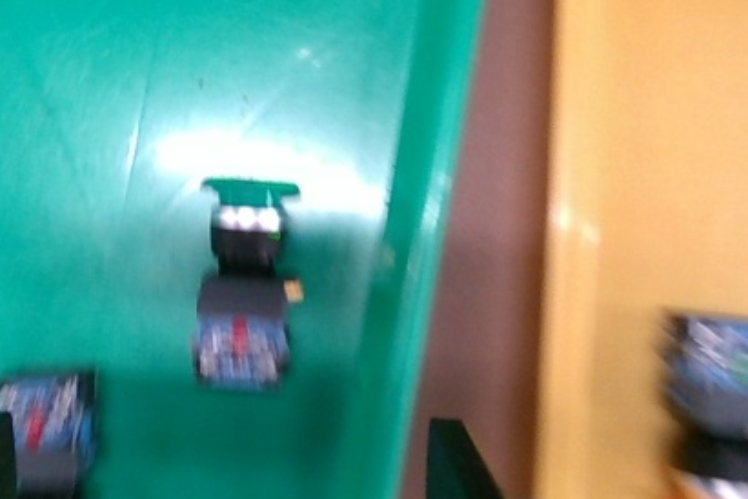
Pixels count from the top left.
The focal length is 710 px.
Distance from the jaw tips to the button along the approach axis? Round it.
8 cm
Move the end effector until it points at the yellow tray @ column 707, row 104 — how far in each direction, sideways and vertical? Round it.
19 cm to the right and 8 cm up
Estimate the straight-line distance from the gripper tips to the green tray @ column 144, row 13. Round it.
19 cm
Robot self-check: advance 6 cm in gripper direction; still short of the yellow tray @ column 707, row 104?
Yes
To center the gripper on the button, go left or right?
Right
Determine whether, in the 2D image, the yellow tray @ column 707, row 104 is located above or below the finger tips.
Above
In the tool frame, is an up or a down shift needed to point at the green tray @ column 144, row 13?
Up
